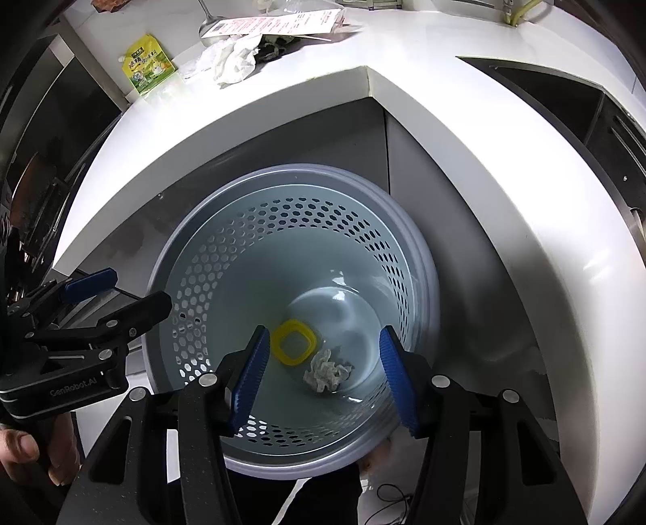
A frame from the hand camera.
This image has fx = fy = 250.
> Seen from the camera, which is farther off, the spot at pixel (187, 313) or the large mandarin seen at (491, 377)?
not in the image
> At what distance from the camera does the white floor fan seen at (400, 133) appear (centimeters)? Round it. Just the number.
not in view
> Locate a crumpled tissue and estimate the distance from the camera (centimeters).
(326, 371), 36 centimetres
